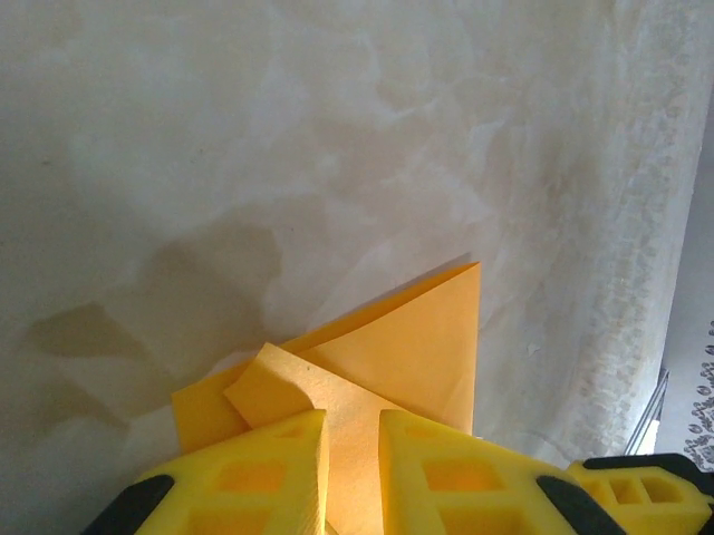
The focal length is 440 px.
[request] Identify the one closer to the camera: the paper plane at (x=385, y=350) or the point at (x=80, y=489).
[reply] point at (x=80, y=489)
